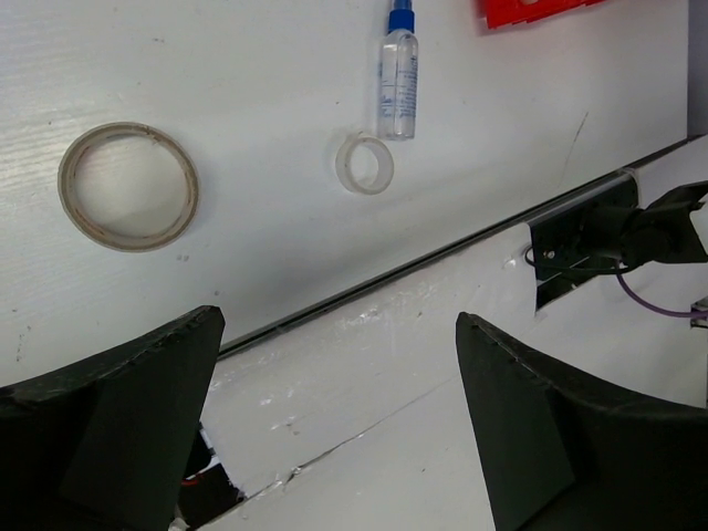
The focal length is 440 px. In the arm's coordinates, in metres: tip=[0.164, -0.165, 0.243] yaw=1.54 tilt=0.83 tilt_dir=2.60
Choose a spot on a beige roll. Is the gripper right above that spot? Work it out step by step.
Beige roll: at (66, 177)
Spot straight below the gripper: (213, 242)
Offset right in the picture ≈ -0.095 m
Offset up in the picture ≈ 0.050 m
Picture right, in the arm's axes = (cos(yaw), sin(yaw)) = (cos(1.54), sin(1.54)) = (0.031, 1.000)
Picture up, in the arm's axes = (-sin(yaw), cos(yaw)) = (-1.000, 0.031)
Move = offset right * picture right + offset up * picture up = -0.095 * (0.031, 1.000) + 0.050 * (-1.000, 0.031) = (-0.053, -0.093) m
Target = tip + move = (0.164, -0.165) + (-0.053, -0.093) = (0.111, -0.258) m
Distance to move = sqrt((-0.053)^2 + (-0.093)^2) = 0.107 m
Lined up (within 0.02 m)? 0.107 >= 0.02, so no
